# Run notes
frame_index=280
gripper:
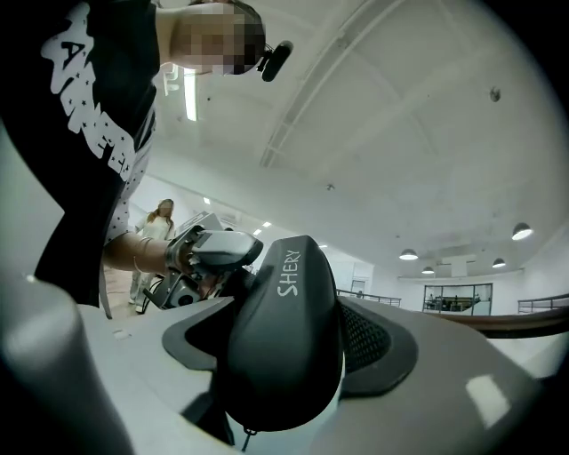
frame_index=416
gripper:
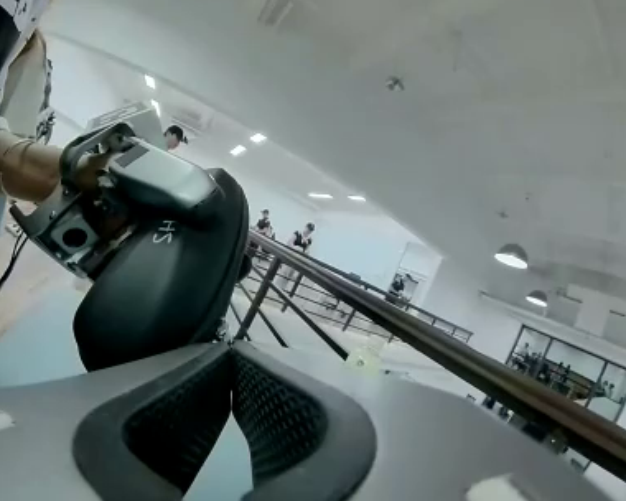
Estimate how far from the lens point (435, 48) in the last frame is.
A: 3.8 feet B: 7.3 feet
B
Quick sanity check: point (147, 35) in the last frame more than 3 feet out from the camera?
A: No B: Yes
B
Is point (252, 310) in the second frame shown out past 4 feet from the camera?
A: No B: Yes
B
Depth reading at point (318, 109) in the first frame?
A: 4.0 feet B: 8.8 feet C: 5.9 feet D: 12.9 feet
C
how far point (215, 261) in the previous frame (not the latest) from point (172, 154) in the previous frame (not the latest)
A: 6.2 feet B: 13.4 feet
B
